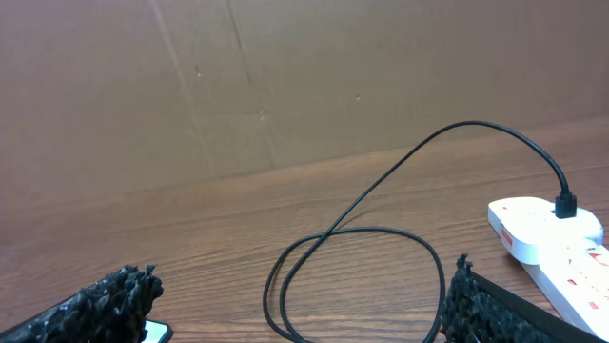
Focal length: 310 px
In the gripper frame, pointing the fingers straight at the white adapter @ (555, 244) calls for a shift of 21.0 centimetres right and 9.1 centimetres down.
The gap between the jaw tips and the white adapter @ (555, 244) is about 26.6 centimetres.
